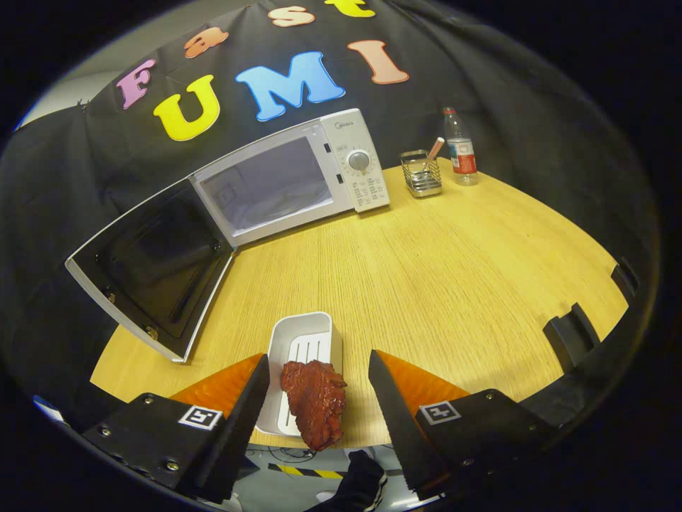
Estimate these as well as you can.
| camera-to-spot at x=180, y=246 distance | 13.3 inches. |
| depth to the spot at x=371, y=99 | 25.8 inches. |
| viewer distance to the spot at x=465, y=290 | 10.2 inches. |
